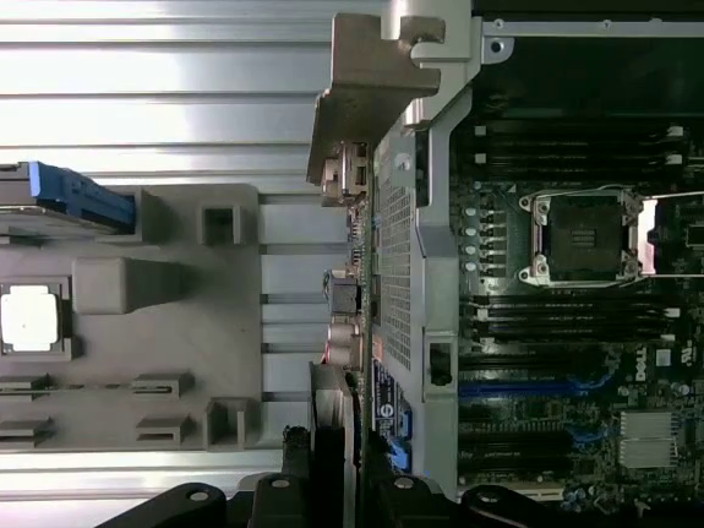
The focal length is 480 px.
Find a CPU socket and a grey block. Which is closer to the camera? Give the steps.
CPU socket: at (585, 229), depth ≈ 37.0 cm
Grey block: at (109, 284), depth ≈ 23.9 cm
Depths: 23.9 < 37.0
Closer to the camera: grey block
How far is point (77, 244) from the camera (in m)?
0.374
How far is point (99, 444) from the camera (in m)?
0.383
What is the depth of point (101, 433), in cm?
38.2
